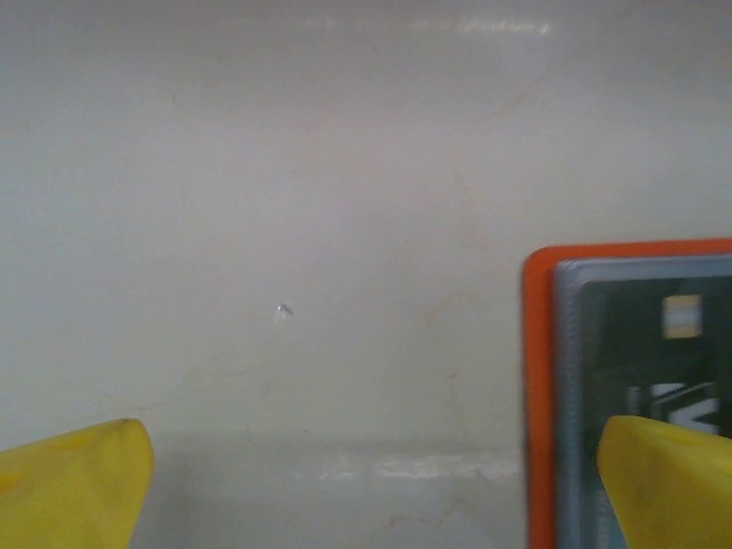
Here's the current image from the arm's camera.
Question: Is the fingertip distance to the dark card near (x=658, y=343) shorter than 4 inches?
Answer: Yes

